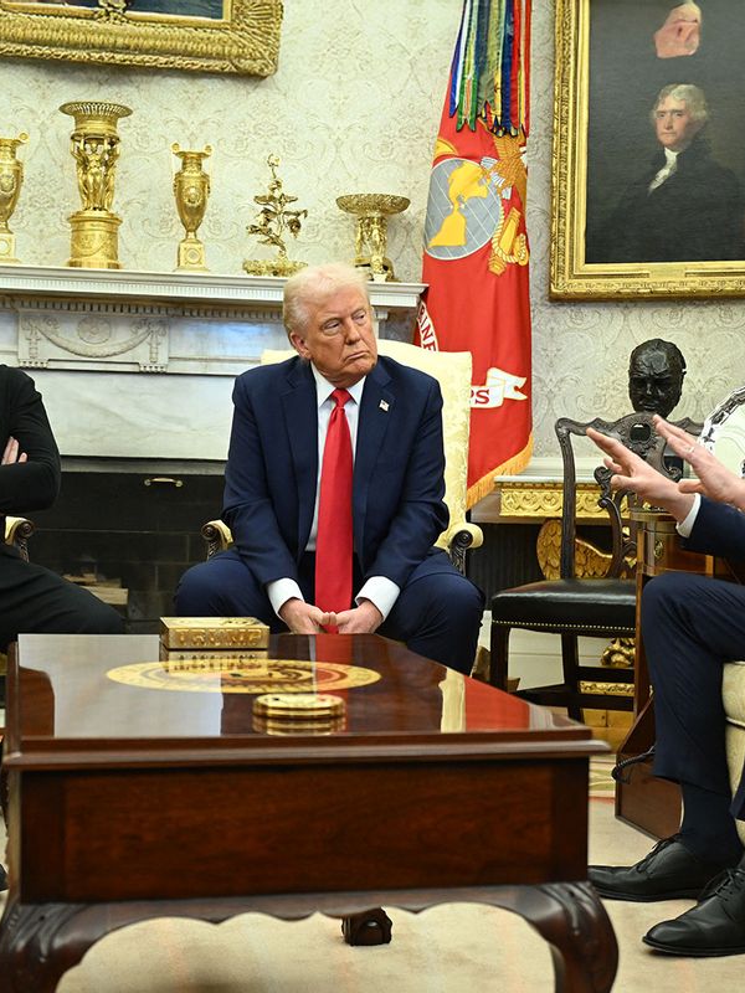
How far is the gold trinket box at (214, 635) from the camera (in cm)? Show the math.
Edge pixels: (160, 634), (269, 633)
Actual size ~ 18.8 cm
Size in pixels = sqrt((269 - 160)**2 + (634 - 633)**2) = 109 px
Focal length ~ 1470 px
Distance = focal length * actual size / size in pixels = 1470 * 18.8 / 109 = 253.5 cm
